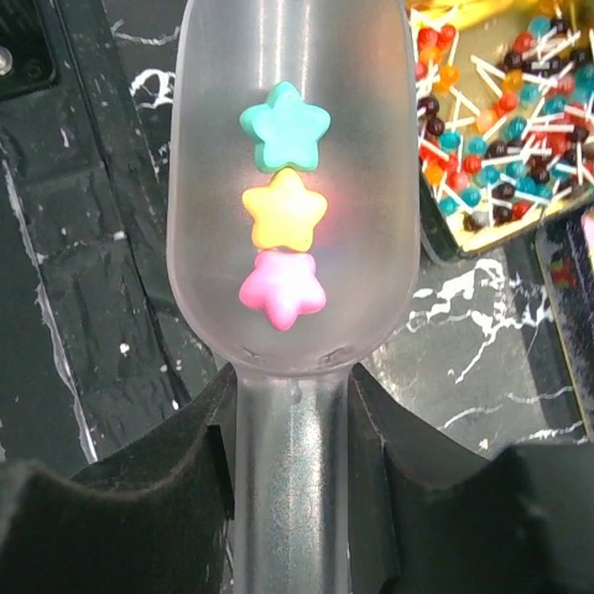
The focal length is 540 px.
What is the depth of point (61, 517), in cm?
3.7
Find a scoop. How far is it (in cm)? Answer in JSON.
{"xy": [328, 46], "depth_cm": 11.5}
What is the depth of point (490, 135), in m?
0.384
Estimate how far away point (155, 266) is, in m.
0.377
